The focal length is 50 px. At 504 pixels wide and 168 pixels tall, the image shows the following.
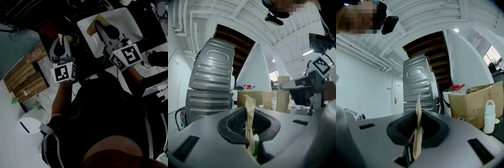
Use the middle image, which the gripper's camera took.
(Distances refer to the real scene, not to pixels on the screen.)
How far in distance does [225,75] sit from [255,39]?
1434 mm

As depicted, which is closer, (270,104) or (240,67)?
(270,104)

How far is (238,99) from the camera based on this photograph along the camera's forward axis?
830 millimetres

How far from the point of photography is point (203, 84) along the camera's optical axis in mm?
363

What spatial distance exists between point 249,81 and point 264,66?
646 millimetres

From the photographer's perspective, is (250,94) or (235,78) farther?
(235,78)

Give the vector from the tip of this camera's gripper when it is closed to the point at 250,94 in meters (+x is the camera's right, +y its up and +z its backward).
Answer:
(-0.015, -0.079, -0.510)

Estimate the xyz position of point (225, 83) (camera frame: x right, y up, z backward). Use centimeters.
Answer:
(-31.0, 0.2, -52.7)

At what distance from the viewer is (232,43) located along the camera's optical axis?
119.0cm

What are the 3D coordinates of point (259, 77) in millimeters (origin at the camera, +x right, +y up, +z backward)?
(204, 177, -1292)

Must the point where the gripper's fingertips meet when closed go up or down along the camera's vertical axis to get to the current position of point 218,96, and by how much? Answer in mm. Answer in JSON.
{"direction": "down", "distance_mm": 84}

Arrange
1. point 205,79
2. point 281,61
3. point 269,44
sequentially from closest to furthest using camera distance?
point 205,79
point 269,44
point 281,61

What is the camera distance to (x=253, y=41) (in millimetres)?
1348

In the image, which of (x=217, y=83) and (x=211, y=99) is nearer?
(x=211, y=99)

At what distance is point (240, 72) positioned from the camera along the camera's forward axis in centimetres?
209.2

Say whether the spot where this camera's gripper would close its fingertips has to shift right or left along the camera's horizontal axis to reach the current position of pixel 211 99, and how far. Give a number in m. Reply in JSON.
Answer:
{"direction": "left", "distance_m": 0.404}

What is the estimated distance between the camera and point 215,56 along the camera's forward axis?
48.5cm

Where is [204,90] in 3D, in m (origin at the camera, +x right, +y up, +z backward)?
(-0.470, -0.063, -0.371)

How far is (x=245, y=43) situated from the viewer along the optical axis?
50.79 inches

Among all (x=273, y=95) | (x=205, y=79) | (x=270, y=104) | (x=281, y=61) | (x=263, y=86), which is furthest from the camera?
(x=281, y=61)

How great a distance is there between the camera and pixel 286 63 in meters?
2.768

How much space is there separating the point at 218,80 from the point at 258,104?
521 millimetres

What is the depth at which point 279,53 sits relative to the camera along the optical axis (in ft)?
6.634

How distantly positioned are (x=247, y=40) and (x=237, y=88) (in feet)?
5.180

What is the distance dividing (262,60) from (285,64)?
2.622m

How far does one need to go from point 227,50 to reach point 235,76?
1.434m

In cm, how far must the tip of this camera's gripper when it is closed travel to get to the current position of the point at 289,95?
15.0
